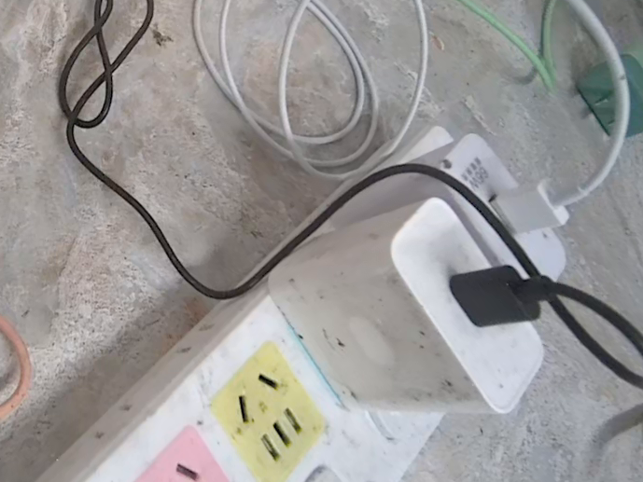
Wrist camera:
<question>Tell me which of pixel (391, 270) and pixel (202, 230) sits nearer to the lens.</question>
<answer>Pixel (391, 270).</answer>
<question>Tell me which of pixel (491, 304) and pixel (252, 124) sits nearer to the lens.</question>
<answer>Pixel (491, 304).</answer>
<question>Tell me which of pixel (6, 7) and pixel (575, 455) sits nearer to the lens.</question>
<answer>Pixel (6, 7).</answer>
